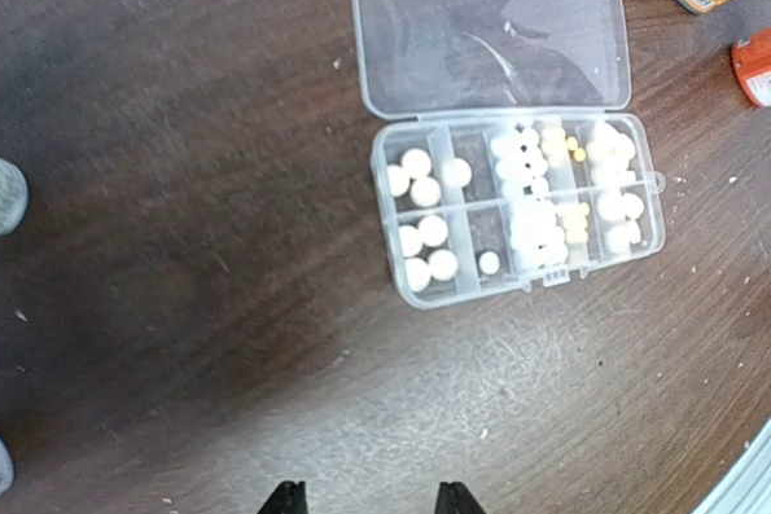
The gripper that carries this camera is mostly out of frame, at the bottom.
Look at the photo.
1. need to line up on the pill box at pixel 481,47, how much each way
About 1.9 inches right and 4.3 inches up.
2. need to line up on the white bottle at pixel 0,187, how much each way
About 5.2 inches left and 2.7 inches up.
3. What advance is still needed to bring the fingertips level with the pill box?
5.3 inches ahead.
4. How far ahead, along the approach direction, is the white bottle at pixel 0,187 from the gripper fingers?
About 2.1 inches along the axis.
